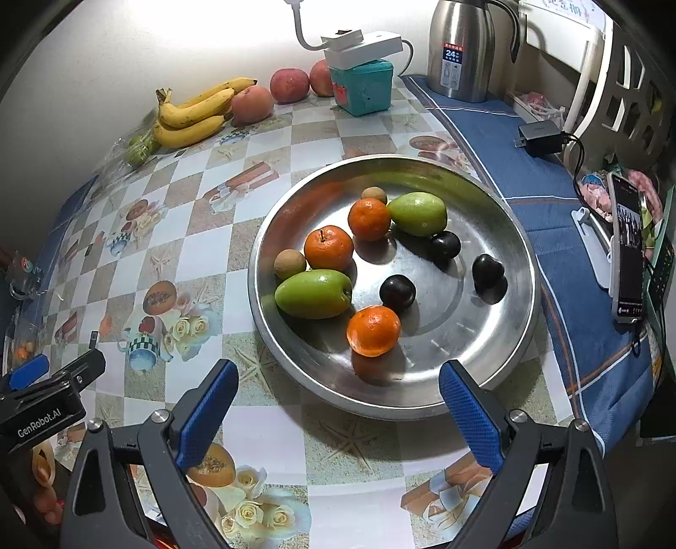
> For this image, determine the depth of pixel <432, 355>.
Approximately 18.3cm.
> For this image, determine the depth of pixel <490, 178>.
Approximately 25.5cm.
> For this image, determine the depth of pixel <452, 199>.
Approximately 23.0cm.
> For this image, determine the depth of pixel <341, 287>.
Approximately 18.5cm.
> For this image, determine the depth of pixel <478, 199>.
Approximately 21.2cm.
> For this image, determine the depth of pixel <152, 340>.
Approximately 21.4cm.
